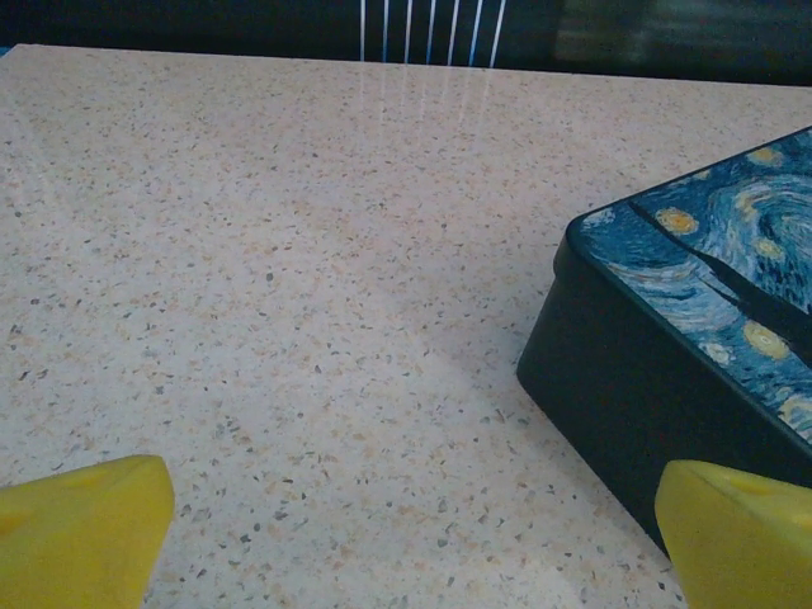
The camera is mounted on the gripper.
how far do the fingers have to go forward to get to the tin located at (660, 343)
4.4 cm
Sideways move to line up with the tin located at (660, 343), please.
Right by 6.5 cm
